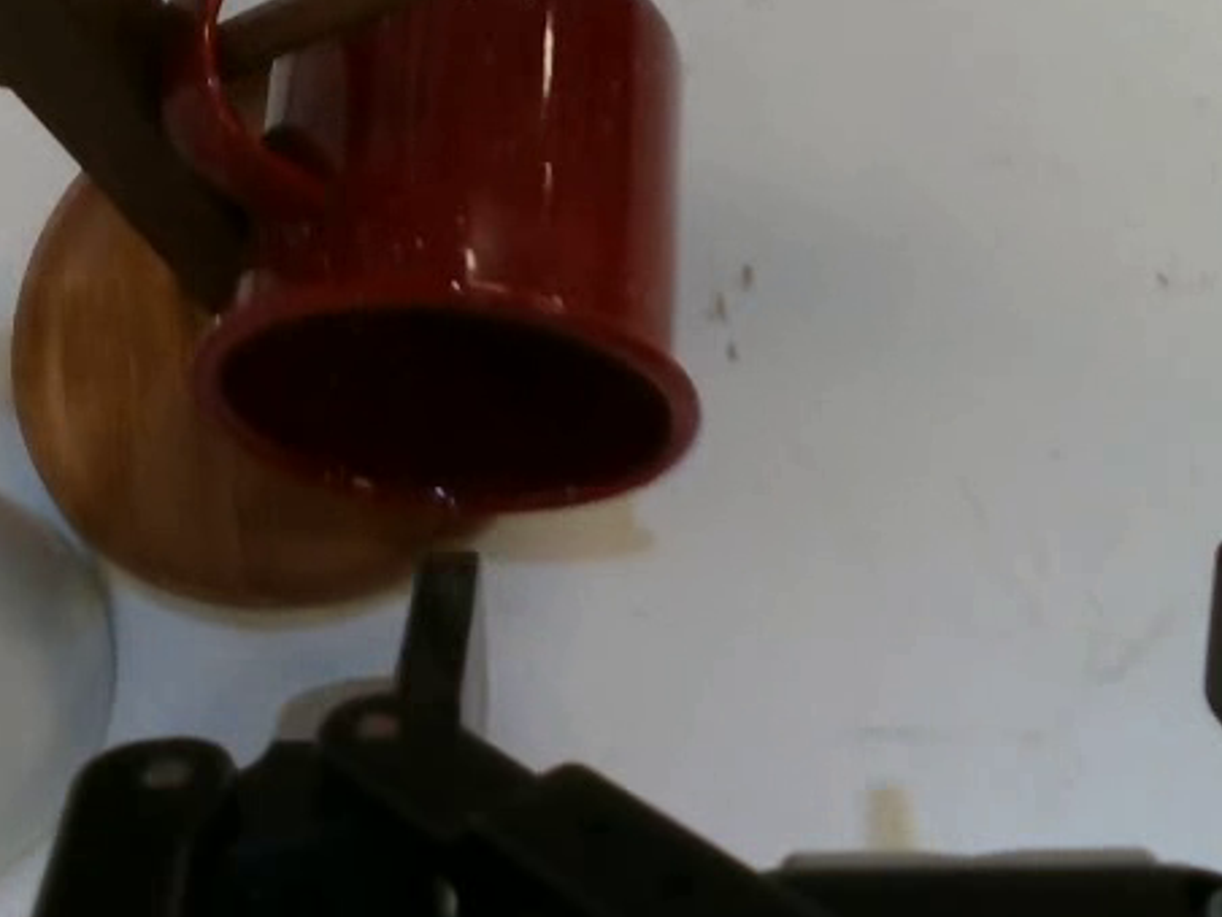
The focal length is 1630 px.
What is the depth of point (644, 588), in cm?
39.1
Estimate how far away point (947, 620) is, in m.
0.38
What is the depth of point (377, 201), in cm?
29.0
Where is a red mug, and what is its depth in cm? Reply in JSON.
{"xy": [515, 247], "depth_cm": 28.6}
